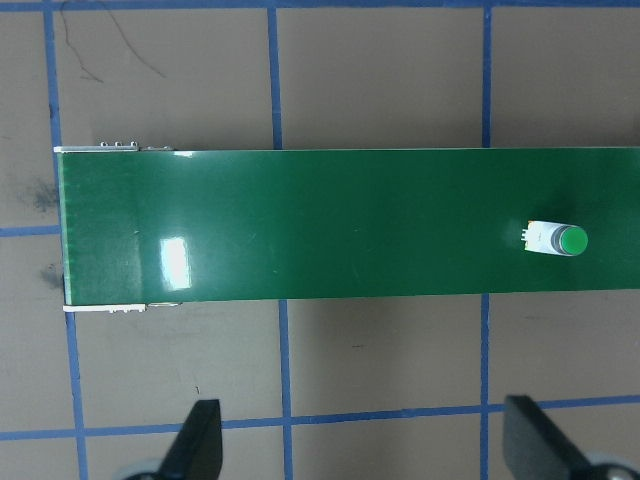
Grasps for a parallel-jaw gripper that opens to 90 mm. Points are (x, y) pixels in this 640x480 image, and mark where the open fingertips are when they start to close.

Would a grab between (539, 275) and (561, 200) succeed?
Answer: Yes

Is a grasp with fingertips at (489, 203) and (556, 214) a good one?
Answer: No

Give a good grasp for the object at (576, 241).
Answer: [[531, 255], [574, 222]]

